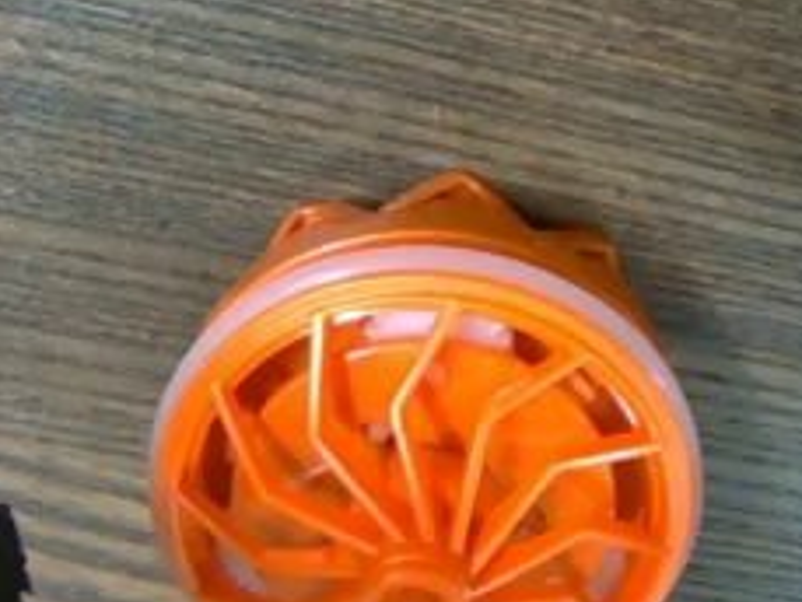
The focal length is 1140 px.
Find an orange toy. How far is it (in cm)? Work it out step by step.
Location: (425, 453)
Edge pixels: (202, 337), (678, 575)
Apparent size = √((678 − 202)² + (575 − 337)²) = 532 px
Physical size ≈ 4.9 cm
Depth = focal length × physical size ÷ apparent size = 1140 × 4.9 ÷ 532 = 10.5 cm
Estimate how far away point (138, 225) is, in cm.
12.0
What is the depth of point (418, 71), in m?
0.116
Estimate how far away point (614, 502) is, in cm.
10.7
